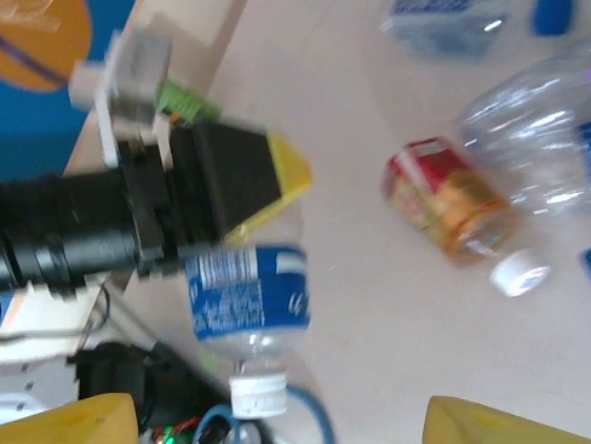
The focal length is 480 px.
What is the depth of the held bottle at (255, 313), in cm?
25.2
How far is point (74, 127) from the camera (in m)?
0.683
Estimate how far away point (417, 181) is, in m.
0.350
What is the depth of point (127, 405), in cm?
9.0
